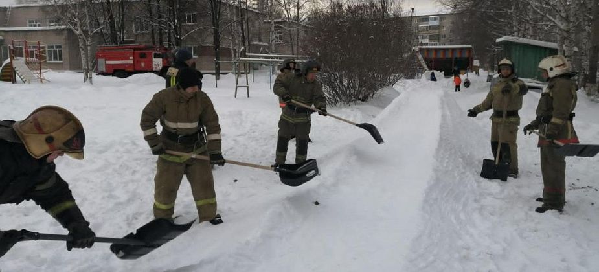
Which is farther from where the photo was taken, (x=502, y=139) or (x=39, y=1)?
(x=39, y=1)

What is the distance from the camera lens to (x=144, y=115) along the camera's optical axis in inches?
151

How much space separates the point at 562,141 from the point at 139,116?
7.87 metres

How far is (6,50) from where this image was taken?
34.8m

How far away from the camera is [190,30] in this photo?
32.7 meters

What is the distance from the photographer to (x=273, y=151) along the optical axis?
7566mm

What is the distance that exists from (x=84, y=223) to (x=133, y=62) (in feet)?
78.1

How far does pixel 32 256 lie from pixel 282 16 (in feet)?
106

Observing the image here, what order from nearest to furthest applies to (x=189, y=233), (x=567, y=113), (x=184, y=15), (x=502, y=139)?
(x=189, y=233) → (x=567, y=113) → (x=502, y=139) → (x=184, y=15)

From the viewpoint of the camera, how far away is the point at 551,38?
107 feet

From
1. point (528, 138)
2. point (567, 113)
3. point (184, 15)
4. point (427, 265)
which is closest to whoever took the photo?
point (427, 265)

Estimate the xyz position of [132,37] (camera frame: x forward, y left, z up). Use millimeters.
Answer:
(33656, 13201, 7803)

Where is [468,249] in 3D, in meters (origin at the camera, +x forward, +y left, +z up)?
(3.59, -1.42, -0.96)

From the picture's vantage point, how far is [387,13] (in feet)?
60.2

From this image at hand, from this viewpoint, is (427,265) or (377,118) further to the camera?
(377,118)

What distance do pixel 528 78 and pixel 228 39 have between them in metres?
22.0

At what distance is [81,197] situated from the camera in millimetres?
4926

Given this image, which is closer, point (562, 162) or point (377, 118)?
point (562, 162)

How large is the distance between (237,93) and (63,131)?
1261 centimetres

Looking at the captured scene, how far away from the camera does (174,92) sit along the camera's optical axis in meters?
3.88

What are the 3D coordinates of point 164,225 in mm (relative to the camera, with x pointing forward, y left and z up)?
(3189, 1009, -667)

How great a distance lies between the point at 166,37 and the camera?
101ft

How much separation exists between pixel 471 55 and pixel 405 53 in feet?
51.6
